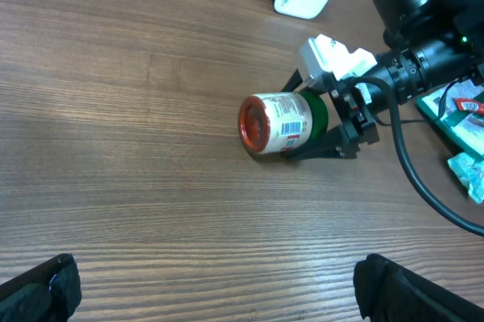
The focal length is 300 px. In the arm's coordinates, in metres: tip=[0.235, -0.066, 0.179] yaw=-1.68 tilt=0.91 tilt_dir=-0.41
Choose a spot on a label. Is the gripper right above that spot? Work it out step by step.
Label: at (289, 113)
Spot straight below the gripper: (143, 280)
Error right in the picture ≈ 0.122 m
Error up in the picture ≈ 0.162 m
Picture right, in the arm's axes = (cos(yaw), sin(yaw)) = (cos(-1.68), sin(-1.68)) = (-0.109, -0.994)
Picture up, in the arm's axes = (-sin(yaw), cos(yaw)) = (0.994, -0.109)
Move = error right × picture right + error up × picture up = 0.122 × (-0.109, -0.994) + 0.162 × (0.994, -0.109) = (0.148, -0.139) m
Goal = tip + move = (0.235, -0.066) + (0.148, -0.139) = (0.383, -0.205) m
Length of the move = √(0.148² + (-0.139)²) = 0.203 m
Lined up (within 0.02 m)? 0.203 ≥ 0.02, so no
